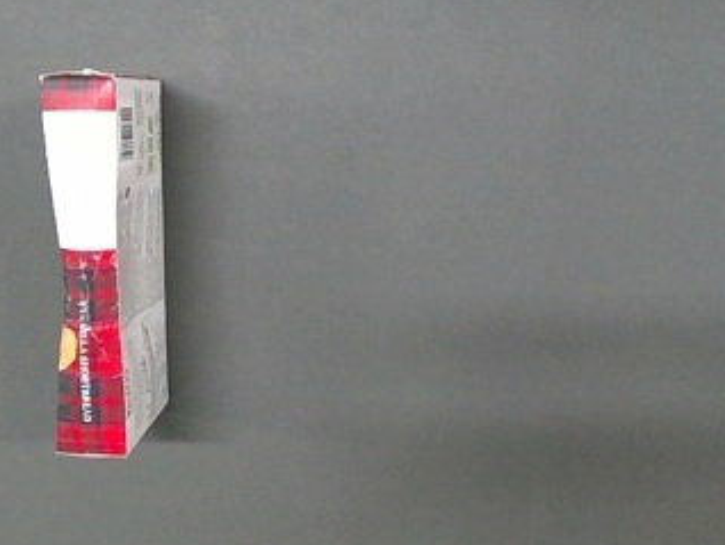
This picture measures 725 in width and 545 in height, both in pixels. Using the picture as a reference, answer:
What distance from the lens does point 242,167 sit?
1.782 ft

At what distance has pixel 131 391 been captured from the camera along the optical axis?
1.593 ft

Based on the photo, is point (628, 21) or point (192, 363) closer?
point (628, 21)

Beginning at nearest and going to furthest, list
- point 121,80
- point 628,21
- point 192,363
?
point 121,80 < point 628,21 < point 192,363

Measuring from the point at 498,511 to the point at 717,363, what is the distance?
0.564 feet

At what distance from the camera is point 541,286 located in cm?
55.6

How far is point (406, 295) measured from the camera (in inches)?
22.00

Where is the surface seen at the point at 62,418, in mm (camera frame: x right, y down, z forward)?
(-169, 82, 496)

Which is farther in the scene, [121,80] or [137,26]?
[137,26]

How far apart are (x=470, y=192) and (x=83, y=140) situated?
230mm

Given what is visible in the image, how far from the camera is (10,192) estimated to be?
54.5 cm

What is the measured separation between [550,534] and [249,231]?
284 mm

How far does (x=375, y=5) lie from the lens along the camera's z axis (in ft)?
1.722

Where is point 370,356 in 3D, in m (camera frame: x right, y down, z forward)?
(0.005, 0.054, 0.566)

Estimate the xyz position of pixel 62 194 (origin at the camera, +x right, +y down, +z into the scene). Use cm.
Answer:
(-15.5, -4.0, 45.8)

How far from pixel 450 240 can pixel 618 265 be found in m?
0.107

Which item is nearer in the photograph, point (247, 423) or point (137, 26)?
point (137, 26)

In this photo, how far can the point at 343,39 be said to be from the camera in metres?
0.529

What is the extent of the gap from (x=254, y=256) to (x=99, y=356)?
0.124 metres

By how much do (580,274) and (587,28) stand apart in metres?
0.149

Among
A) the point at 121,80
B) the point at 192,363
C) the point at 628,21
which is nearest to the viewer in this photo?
the point at 121,80

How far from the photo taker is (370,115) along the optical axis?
537mm

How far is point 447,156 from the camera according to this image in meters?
0.542
